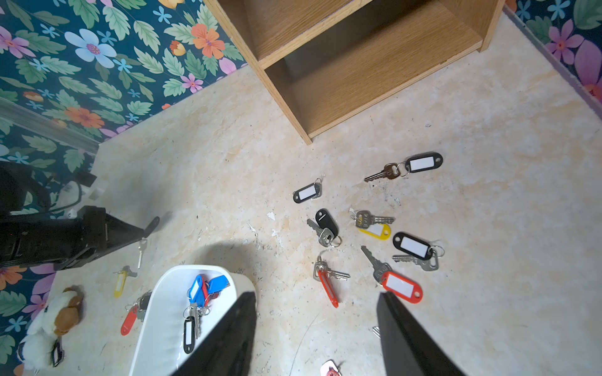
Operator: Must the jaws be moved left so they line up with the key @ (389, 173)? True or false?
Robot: False.
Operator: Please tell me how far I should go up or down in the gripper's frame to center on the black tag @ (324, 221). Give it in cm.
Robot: Move 10.6 centimetres down.
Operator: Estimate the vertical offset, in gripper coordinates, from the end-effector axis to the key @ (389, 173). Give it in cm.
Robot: It's 4.0 centimetres down in the gripper's frame.
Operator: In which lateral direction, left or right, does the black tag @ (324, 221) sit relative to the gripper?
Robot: Right, as far as I can tell.
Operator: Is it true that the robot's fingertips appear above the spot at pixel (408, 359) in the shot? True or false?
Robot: True.
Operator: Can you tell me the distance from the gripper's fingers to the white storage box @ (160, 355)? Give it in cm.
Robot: About 36.9 centimetres.
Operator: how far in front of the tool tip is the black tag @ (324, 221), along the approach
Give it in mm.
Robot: That'd be 205 millimetres.
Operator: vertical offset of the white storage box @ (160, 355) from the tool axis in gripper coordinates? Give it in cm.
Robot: Shift 26.9 centimetres down.
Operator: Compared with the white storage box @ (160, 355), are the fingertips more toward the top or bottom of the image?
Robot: The fingertips are nearer the top of the image than the white storage box @ (160, 355).
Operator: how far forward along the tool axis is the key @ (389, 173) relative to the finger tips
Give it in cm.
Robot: 22.9 centimetres forward.
